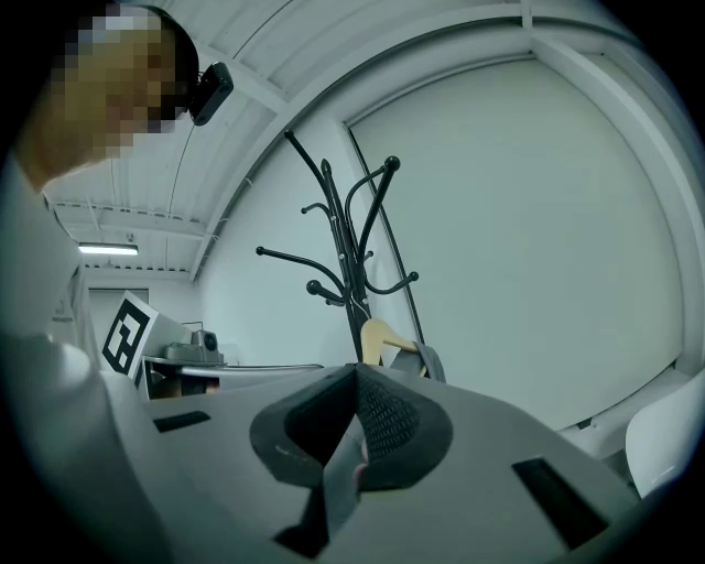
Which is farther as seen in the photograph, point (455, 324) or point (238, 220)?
point (238, 220)

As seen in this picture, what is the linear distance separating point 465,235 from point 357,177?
54.1cm

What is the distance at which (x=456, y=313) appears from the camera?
0.59 metres

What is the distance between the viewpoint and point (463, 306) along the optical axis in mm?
577

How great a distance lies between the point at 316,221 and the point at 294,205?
24.4 cm

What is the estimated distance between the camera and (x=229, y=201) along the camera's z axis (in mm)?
1368

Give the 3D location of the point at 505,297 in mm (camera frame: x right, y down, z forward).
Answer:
(568, 64, 495)

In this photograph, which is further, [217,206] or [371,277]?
[217,206]

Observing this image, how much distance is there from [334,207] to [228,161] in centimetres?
159.1

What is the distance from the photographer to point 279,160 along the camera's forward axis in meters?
1.05

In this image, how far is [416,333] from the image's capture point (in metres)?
0.65

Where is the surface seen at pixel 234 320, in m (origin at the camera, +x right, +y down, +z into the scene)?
(-1.144, 0.376, 1.377)

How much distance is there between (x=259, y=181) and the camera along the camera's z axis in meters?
1.19

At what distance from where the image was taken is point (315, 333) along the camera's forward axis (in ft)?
2.58

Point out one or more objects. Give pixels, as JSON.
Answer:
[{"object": "hanger", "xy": [384, 337]}]

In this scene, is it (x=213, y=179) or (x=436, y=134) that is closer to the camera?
(x=436, y=134)

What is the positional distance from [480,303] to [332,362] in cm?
68.4

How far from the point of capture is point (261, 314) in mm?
1072
